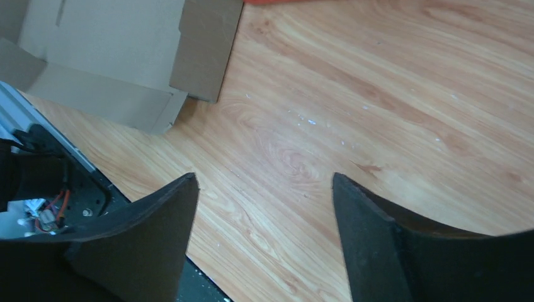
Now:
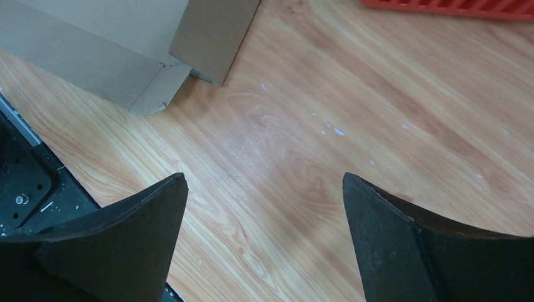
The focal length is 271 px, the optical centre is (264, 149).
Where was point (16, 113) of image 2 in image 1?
[76, 150]
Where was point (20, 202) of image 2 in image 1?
[86, 214]
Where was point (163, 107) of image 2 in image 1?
[170, 126]
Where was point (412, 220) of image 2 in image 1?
on the gripper
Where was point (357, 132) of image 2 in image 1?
[327, 119]
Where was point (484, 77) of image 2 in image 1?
[428, 53]
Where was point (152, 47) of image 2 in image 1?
[162, 82]
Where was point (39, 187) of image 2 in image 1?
[97, 202]
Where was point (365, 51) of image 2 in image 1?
[323, 51]
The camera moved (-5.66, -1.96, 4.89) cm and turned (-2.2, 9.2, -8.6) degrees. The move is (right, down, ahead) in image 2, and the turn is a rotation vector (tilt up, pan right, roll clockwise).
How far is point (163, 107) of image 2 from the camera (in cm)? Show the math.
Same point in image 1: (170, 126)
Lens distortion: small
With the camera's turn undone = (170, 126) rotated by (2.2, -9.2, 8.6) degrees = (123, 95)
Parallax in x = 123 − 163 = -40 px
Pixels from centre = 123 − 264 = -141 px
Depth = (focal length × move right − pixels from centre × move ahead) / parallax = (271 × (-5.66) − (-141) × 4.89) / (-40) = (-1533.86 − (-689.49)) / (-40) = -844.37 / (-40) = 21.1 cm
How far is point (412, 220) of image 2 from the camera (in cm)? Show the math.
Same point in image 1: it moves with the camera, so can't triangulate
Depth ≈ 8.3 cm
